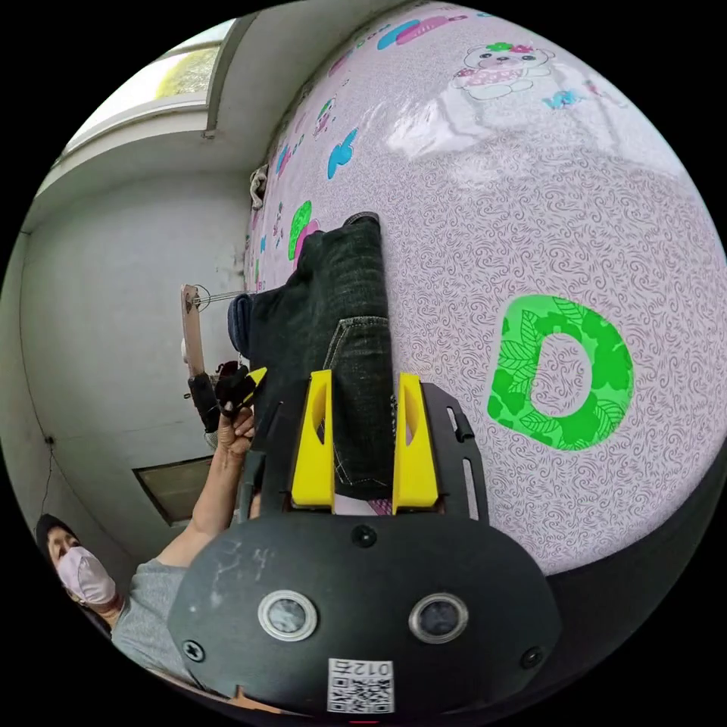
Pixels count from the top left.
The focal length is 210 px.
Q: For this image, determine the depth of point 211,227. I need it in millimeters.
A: 1062 millimeters
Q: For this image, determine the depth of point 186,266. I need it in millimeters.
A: 1044 millimeters
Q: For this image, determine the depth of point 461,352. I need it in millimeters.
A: 133 millimeters
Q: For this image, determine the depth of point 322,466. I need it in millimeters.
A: 69 millimeters
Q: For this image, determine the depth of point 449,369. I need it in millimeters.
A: 142 millimeters
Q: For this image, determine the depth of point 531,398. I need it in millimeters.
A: 97 millimeters
